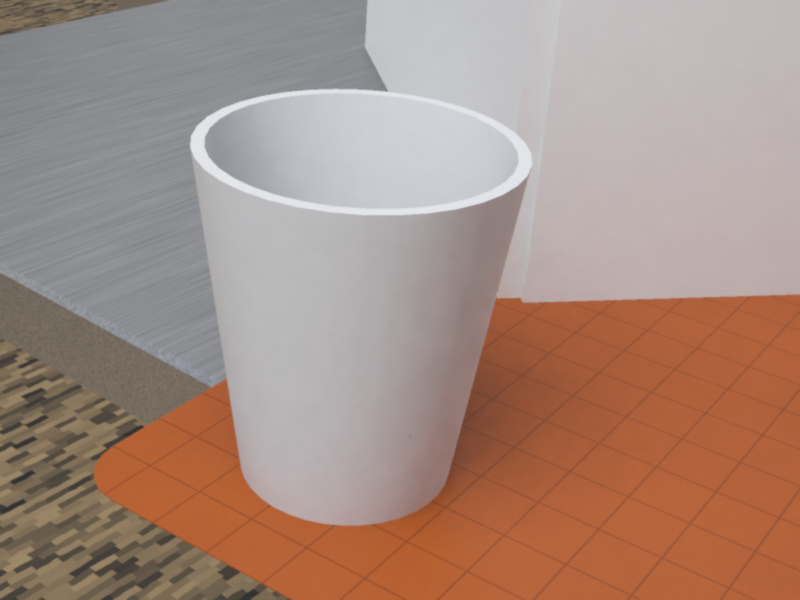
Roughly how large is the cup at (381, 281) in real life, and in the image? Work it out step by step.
Physical size ≈ 10.5 cm
Edge pixels: (351, 90), (417, 509)
Size in pixels = √((417 - 351)² + (509 - 90)²) = 424 px
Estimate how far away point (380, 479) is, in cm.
29.1
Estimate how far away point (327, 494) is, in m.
0.292
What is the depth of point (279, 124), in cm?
30.7
